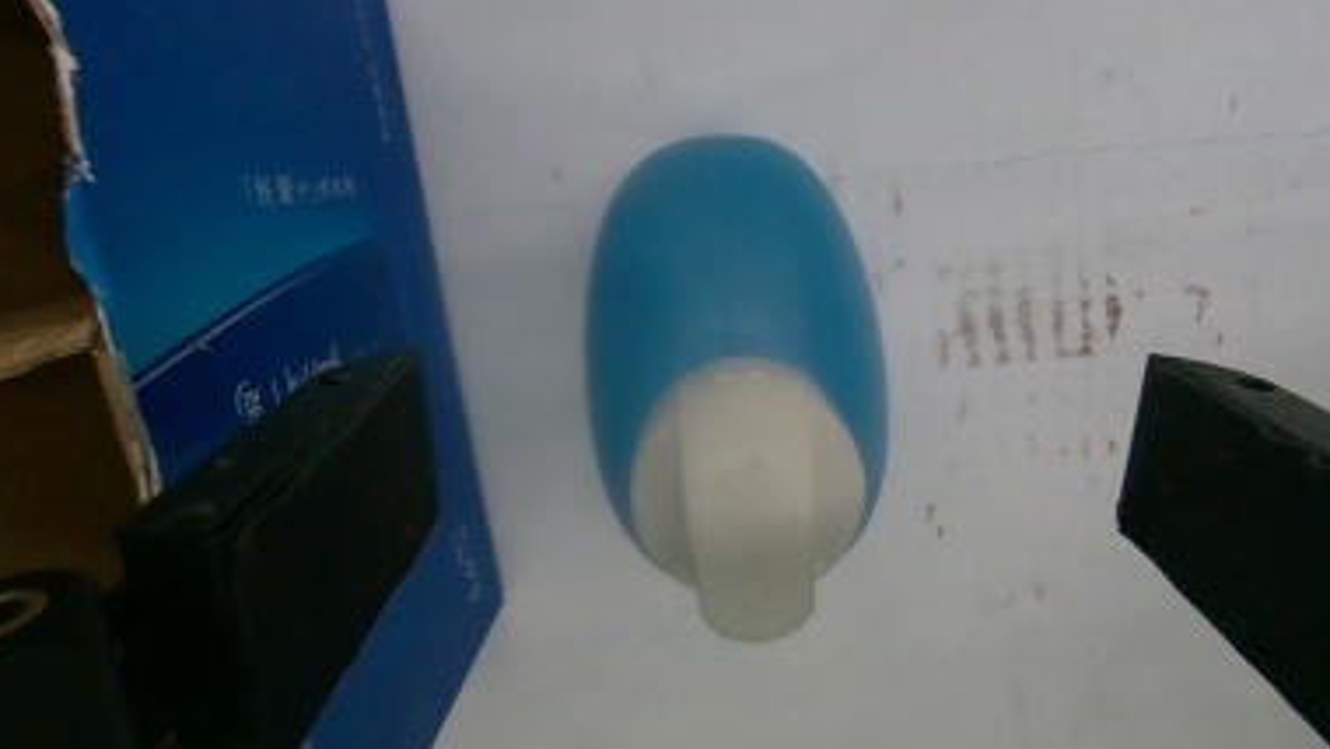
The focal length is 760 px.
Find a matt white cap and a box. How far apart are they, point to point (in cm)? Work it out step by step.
Matt white cap: pixel (747, 470), depth: about 10.3 cm
Box: pixel (201, 194), depth: about 15.5 cm
Offset in the image plane: about 11.9 cm
Depth offset = 15.5 - 10.3 = 5.2 cm
Straight-line distance = sqrt(offset in the image plane^2 + depth offset^2) = sqrt(11.9^2 + 5.2^2) = 13.0 cm
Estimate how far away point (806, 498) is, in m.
0.103
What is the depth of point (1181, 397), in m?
0.085
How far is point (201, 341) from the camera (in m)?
0.151
